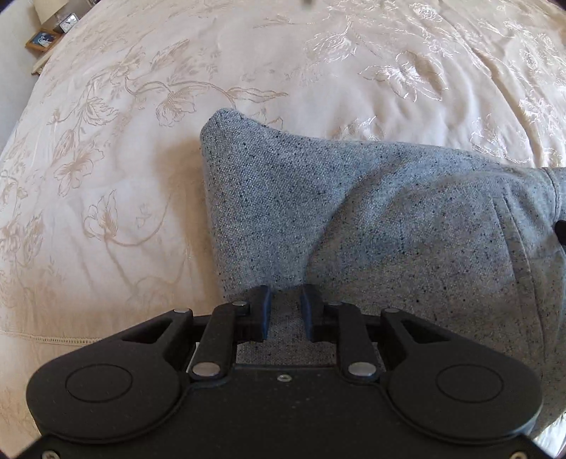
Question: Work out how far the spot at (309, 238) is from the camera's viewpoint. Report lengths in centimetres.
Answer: 14.7 centimeters

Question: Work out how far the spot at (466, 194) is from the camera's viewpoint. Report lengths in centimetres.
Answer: 14.6 centimeters

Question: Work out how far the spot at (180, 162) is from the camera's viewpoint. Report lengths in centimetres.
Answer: 18.2 centimeters

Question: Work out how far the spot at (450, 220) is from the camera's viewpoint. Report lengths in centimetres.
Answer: 14.0 centimeters

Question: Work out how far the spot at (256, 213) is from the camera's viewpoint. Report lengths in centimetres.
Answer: 14.6 centimeters

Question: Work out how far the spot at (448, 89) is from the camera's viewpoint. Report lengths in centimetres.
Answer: 18.4 centimeters

